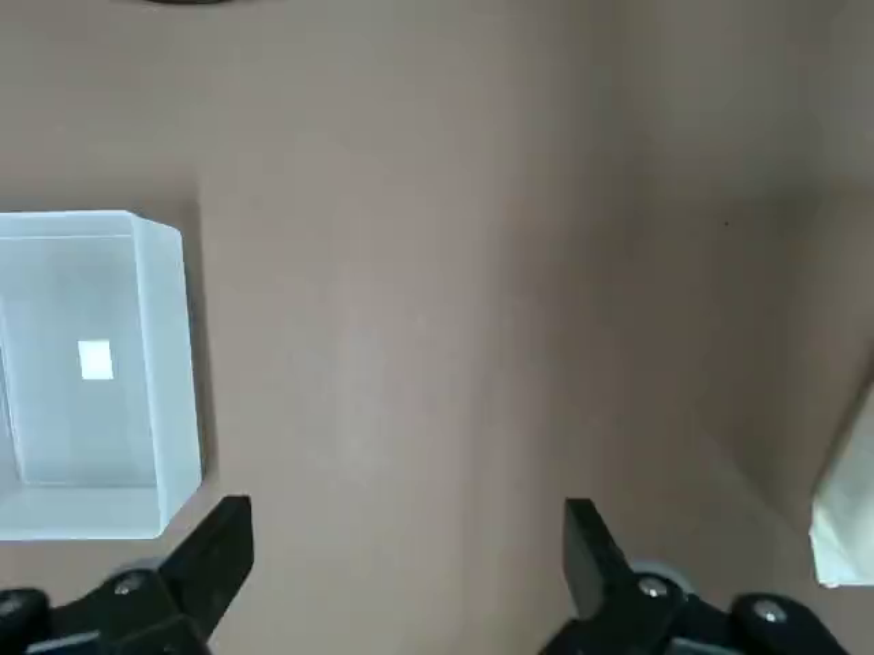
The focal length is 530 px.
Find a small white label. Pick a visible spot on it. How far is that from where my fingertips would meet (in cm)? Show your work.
Where the fingertips would meet: at (411, 506), depth ≈ 15.6 cm
Small white label: at (96, 358), depth ≈ 61.2 cm
Ahead = object depth - fingertip depth = 61.2 - 15.6 = 45.6 cm
Right of the fingertips ≈ -39.1 cm
Down from the fingertips ≈ -2.4 cm
Straight-line distance = sqrt(ahead^2 + right^2 + down^2) = sqrt(45.6^2 + (-39.1)^2 + (-2.4)^2) = 60.1 cm
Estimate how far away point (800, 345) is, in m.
0.587
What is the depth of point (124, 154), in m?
0.583
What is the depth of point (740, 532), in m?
0.618
